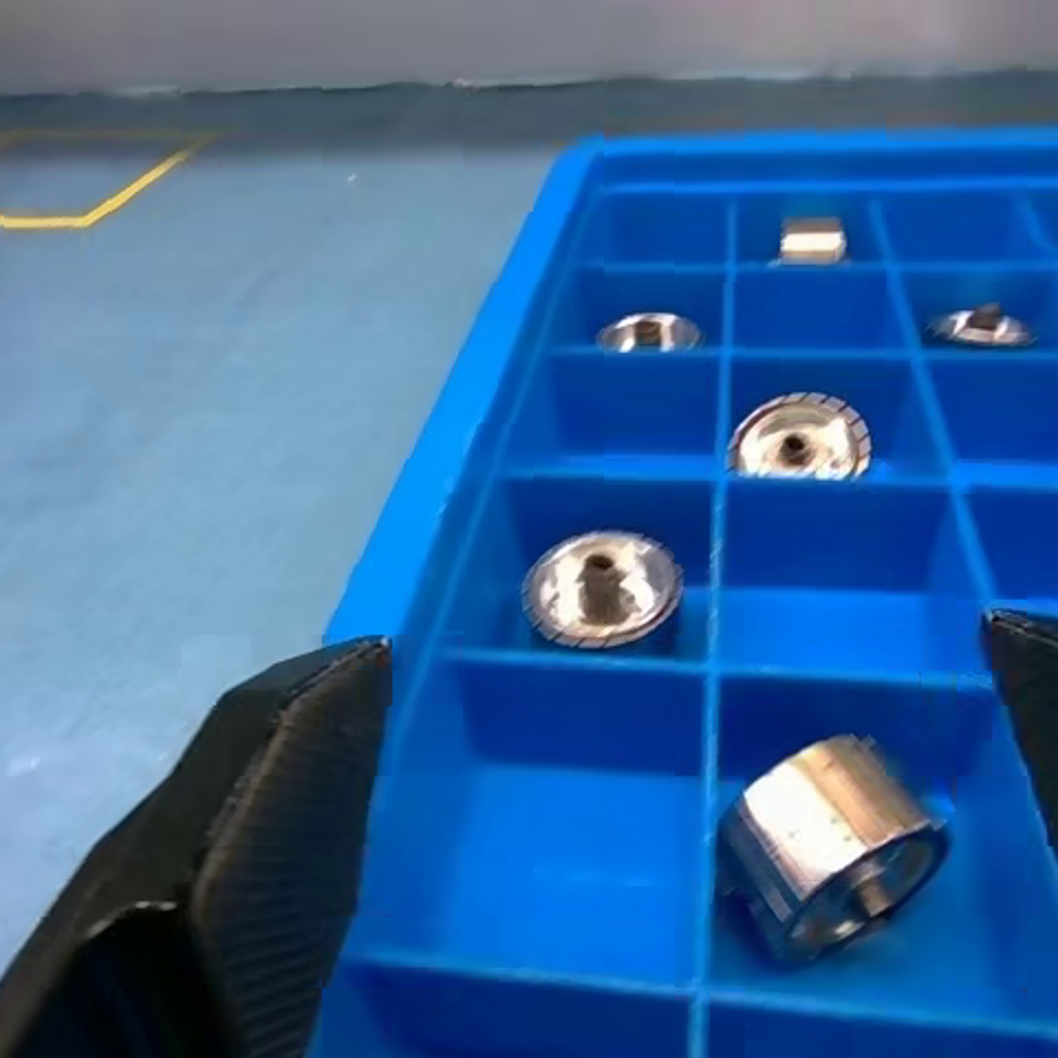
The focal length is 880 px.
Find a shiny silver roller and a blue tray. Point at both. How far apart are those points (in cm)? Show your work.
Shiny silver roller: at (827, 843), depth ≈ 13.6 cm
Blue tray: at (543, 920), depth ≈ 16.2 cm
Offset in the image plane ≈ 5.2 cm
Depth offset = 16.2 - 13.6 = 2.6 cm
Distance = √(offset in the image plane² + depth offset²) = √(5.2² + 2.6²) = 5.8 cm
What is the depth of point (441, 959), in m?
0.121
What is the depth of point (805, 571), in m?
0.214
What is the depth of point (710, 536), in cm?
20.8
